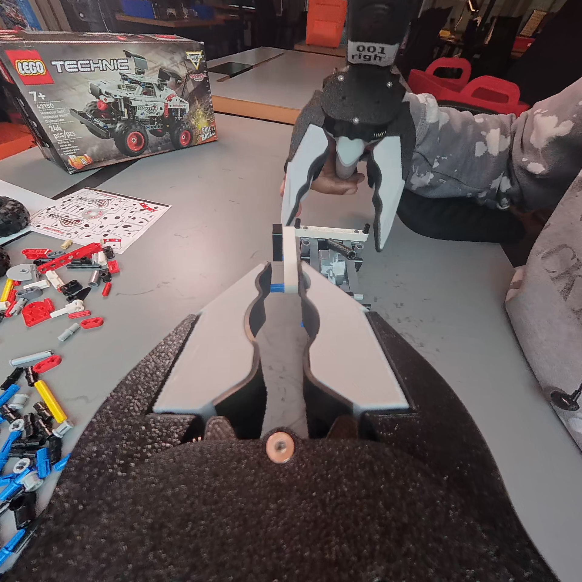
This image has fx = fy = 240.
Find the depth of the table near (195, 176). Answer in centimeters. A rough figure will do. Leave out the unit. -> 40
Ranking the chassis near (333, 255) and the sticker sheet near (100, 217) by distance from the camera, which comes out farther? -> sticker sheet
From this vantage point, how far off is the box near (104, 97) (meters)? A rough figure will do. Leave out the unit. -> 0.34
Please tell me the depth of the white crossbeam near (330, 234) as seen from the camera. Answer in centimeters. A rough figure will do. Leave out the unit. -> 22
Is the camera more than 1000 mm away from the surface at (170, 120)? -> No
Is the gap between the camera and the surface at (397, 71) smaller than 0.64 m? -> No
